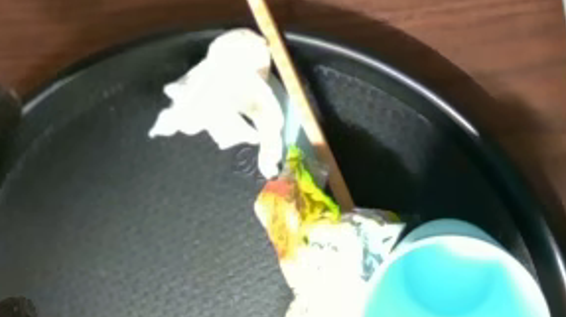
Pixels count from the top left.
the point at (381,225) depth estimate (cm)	31.0
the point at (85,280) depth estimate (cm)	37.7
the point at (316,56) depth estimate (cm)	32.5
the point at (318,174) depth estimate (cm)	31.3
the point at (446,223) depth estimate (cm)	31.5
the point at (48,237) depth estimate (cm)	37.9
